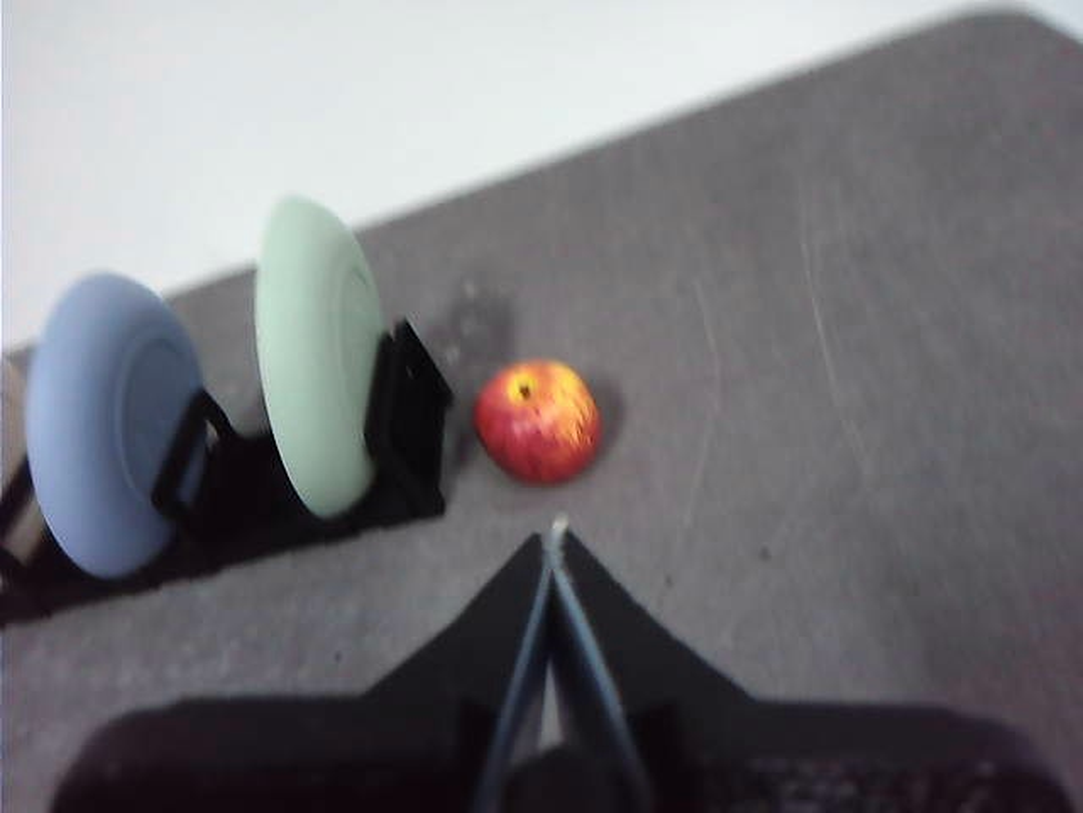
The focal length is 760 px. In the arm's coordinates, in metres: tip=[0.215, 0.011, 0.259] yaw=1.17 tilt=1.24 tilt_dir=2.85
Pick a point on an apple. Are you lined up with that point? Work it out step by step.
Apple: pixel (535, 414)
Where the gripper would land if lowered vertically: below the image
Error right in the image ≈ -0.064 m
Error up in the image ≈ 0.242 m
Image right, in the arm's axes = (cos(yaw), sin(yaw)) = (cos(1.17), sin(1.17)) = (0.390, 0.921)
Image up, in the arm's axes = (-sin(yaw), cos(yaw)) = (-0.921, 0.390)
Move = error right × image right + error up × image up = -0.064 × (0.390, 0.921) + 0.242 × (-0.921, 0.390) = (-0.248, 0.035) m
New position = tip + move = (0.215, 0.011) + (-0.248, 0.035) = (-0.033, 0.046) m
Length of the move = √((-0.248)² + 0.035²) = 0.250 m
Lined up (within 0.02 m)? 0.250 ≥ 0.02, so no
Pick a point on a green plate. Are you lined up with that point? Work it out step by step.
Green plate: pixel (322, 329)
Where the gripper would land if lowered vertically: below the image
Error right in the image ≈ -0.151 m
Error up in the image ≈ 0.240 m
Image right, in the arm's axes = (cos(yaw), sin(yaw)) = (cos(1.17), sin(1.17)) = (0.390, 0.921)
Image up, in the arm's axes = (-sin(yaw), cos(yaw)) = (-0.921, 0.390)
Move = error right × image right + error up × image up = -0.151 × (0.390, 0.921) + 0.240 × (-0.921, 0.390) = (-0.280, -0.045) m
New position = tip + move = (0.215, 0.011) + (-0.280, -0.045) = (-0.065, -0.034) m
Length of the move = √((-0.280)² + (-0.045)²) = 0.284 m
Lined up (within 0.02 m)? 0.284 ≥ 0.02, so no
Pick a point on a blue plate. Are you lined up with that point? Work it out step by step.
Blue plate: pixel (114, 371)
Where the gripper would land if lowered vertically: below the image
Error right in the image ≈ -0.301 m
Error up in the image ≈ 0.271 m
Image right, in the arm's axes = (cos(yaw), sin(yaw)) = (cos(1.17), sin(1.17)) = (0.390, 0.921)
Image up, in the arm's axes = (-sin(yaw), cos(yaw)) = (-0.921, 0.390)
Move = error right × image right + error up × image up = -0.301 × (0.390, 0.921) + 0.271 × (-0.921, 0.390) = (-0.367, -0.172) m
New position = tip + move = (0.215, 0.011) + (-0.367, -0.172) = (-0.152, -0.161) m
Length of the move = √((-0.367)² + (-0.172)²) = 0.405 m
Lined up (within 0.02 m)? 0.405 ≥ 0.02, so no
